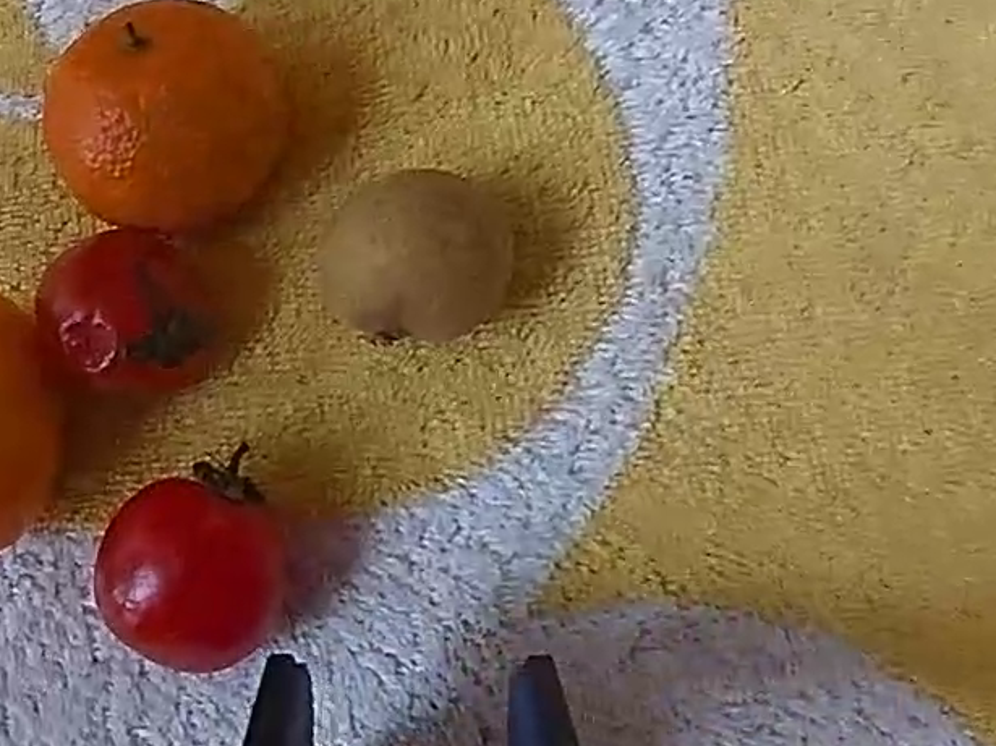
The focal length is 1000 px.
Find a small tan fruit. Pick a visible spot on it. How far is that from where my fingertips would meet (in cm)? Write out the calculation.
Where the fingertips would meet: pixel (408, 716), depth ≈ 12.9 cm
Small tan fruit: pixel (417, 256), depth ≈ 13.9 cm
Ahead = object depth - fingertip depth = 13.9 - 12.9 = 1.0 cm
Right of the fingertips ≈ 0.1 cm
Down from the fingertips ≈ -6.3 cm
Total distance = sqrt(ahead^2 + right^2 + down^2) = sqrt(1.0^2 + 0.1^2 + (-6.3)^2) = 6.4 cm
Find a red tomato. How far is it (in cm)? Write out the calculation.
Location: (190, 575)
Edges: (99, 615), (284, 533)
Size in pixels = sqrt((284 - 99)^2 + (615 - 533)^2) = 202 px
True size ≈ 3.0 cm
Depth = focal length * true size / size in pixels = 1000 * 3.0 / 202 = 14.9 cm
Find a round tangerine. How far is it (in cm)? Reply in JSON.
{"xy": [166, 114], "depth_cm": 14.1}
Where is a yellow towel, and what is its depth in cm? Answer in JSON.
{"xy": [980, 191], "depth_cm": 14.6}
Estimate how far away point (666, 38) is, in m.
0.16
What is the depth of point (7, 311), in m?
0.15
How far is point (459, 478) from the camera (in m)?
0.16
